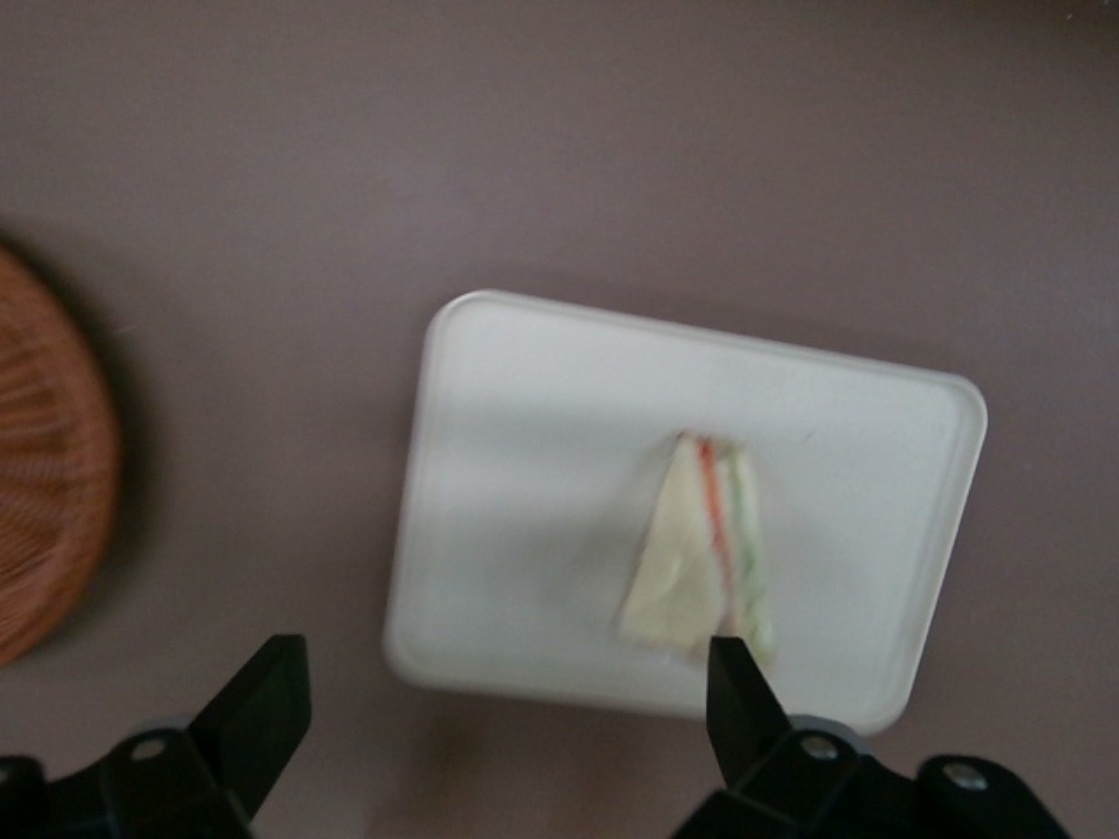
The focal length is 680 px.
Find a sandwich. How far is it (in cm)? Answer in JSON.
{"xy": [700, 554], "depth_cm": 42.1}
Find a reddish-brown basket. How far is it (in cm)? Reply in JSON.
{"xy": [44, 472], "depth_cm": 41.4}
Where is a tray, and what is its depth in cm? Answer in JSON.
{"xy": [525, 526], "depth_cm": 45.3}
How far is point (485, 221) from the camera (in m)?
0.417
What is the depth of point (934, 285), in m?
0.444
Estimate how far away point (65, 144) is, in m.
0.393
